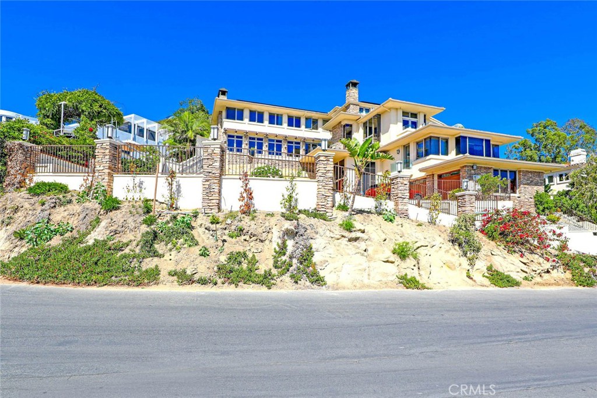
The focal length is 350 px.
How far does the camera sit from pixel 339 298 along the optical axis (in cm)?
1065

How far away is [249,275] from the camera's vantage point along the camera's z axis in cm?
1184

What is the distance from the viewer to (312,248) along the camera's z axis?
13.0m

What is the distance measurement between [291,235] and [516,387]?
907 cm

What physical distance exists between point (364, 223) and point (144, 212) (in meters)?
9.06

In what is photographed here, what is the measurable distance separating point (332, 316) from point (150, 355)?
4.27 meters

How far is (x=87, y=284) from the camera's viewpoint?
427 inches

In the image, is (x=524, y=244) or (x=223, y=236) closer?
(x=223, y=236)

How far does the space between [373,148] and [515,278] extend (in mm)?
7967

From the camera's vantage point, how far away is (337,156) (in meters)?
30.3

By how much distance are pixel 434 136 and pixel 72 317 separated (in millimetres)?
27061

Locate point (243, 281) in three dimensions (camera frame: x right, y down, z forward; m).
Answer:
(-1.81, 2.75, 11.67)

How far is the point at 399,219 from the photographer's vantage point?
636 inches

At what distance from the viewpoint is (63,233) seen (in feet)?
42.8

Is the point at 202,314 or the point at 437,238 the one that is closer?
the point at 202,314

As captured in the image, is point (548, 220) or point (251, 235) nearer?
point (251, 235)

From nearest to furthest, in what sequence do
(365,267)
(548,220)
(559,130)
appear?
(365,267) < (548,220) < (559,130)

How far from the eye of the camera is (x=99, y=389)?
15.2ft

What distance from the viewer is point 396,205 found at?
55.0 ft

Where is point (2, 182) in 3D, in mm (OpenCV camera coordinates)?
(-12918, -737, 15312)

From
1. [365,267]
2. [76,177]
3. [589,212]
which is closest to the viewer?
[365,267]

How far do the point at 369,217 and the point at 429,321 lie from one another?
304 inches

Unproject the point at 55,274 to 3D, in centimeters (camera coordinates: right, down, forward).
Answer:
(-765, 237, 1107)
